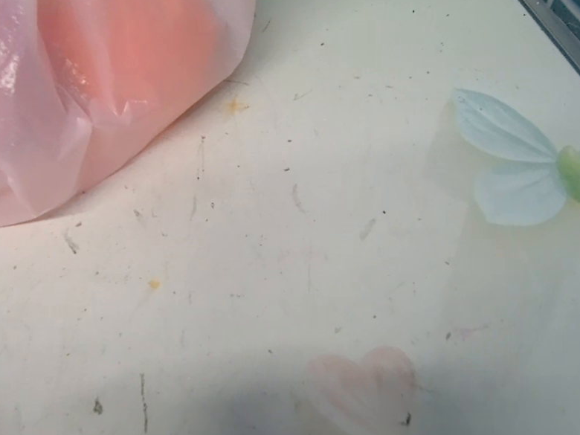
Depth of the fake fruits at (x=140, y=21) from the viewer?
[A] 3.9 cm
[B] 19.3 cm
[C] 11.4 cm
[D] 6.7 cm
B
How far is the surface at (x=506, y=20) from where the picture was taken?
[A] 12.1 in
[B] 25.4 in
A
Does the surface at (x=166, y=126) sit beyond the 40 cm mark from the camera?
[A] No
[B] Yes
A
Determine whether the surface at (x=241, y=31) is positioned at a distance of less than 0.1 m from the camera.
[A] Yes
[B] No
B
